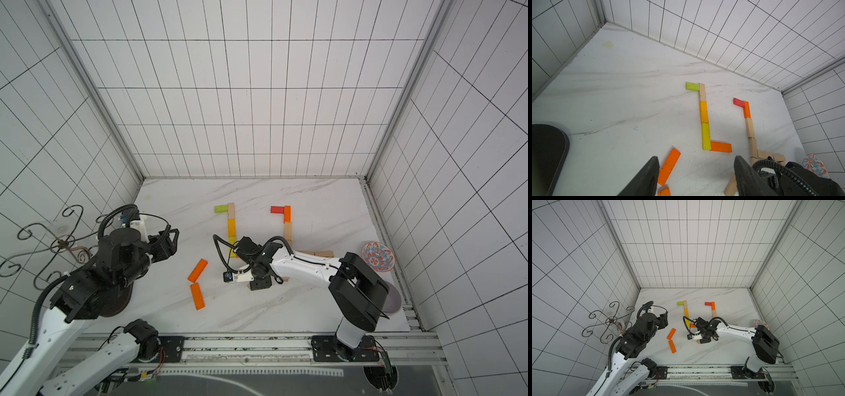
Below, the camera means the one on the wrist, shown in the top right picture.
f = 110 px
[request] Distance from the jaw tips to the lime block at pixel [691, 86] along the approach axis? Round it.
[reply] Roughly 0.38m
